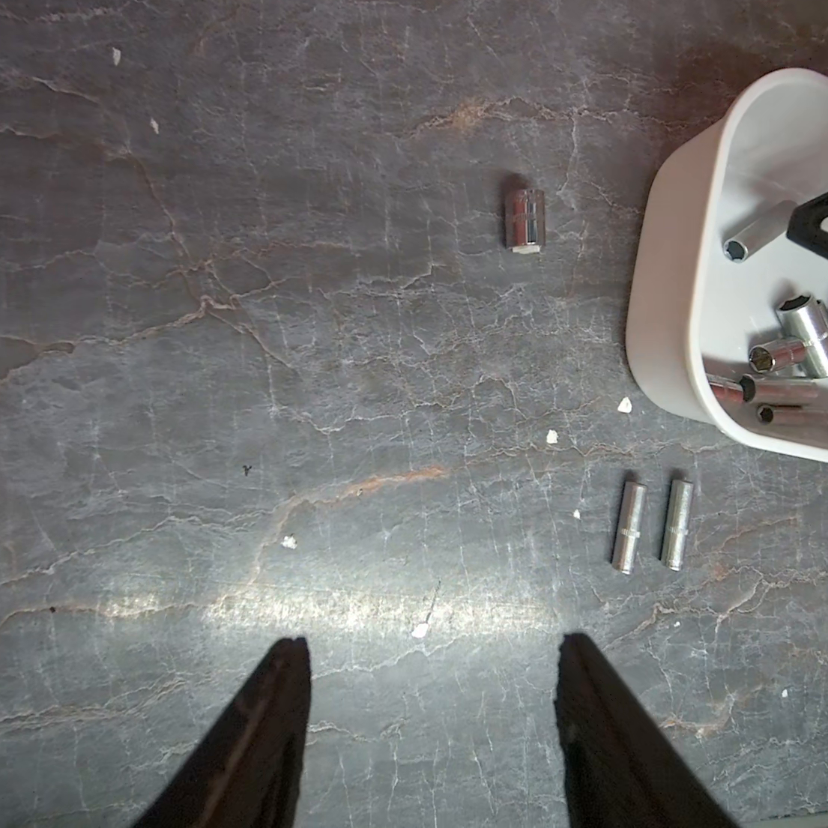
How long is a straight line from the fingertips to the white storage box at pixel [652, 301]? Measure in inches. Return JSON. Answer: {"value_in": 8.3}
